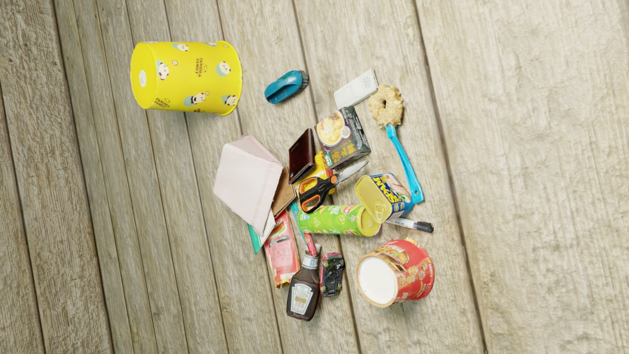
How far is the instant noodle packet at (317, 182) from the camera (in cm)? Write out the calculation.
Opposite edges: (326, 162), (300, 208)
True span across the line of sight ≈ 13.1 cm
Span in pixels = √((326 - 300)² + (208 - 162)²) = 53 px
Focal length ≈ 450 px
Depth = focal length · true span / span in pixels = 450 · 13.1 / 53 = 111.2 cm
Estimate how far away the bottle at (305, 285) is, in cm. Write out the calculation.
Opposite edges: (312, 255), (298, 319)
True span across the line of sight ≈ 16.9 cm
Span in pixels = √((312 - 298)² + (319 - 255)²) = 66 px
Depth = focal length · true span / span in pixels = 450 · 16.9 / 66 = 115.2 cm
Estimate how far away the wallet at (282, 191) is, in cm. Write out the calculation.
Opposite edges: (288, 167), (273, 215)
True span across the line of sight ≈ 13.5 cm
Span in pixels = √((288 - 273)² + (215 - 167)²) = 50 px
Depth = focal length · true span / span in pixels = 450 · 13.5 / 50 = 121.5 cm
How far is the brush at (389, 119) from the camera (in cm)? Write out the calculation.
Opposite edges: (387, 85), (413, 203)
True span across the line of sight ≈ 24.8 cm
Span in pixels = √((413 - 387)² + (203 - 85)²) = 121 px
Depth = focal length · true span / span in pixels = 450 · 24.8 / 121 = 92.2 cm
